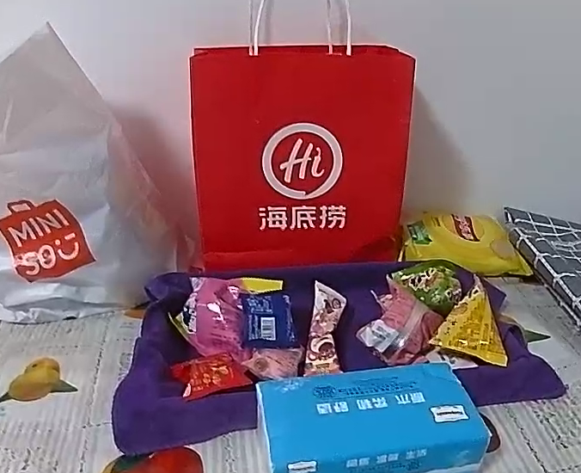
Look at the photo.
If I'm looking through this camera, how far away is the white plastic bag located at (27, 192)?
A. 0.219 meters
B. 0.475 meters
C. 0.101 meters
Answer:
B
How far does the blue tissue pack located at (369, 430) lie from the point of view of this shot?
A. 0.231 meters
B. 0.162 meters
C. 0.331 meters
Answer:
C
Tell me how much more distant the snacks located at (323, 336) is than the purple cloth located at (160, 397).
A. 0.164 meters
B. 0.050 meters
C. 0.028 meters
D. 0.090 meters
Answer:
D
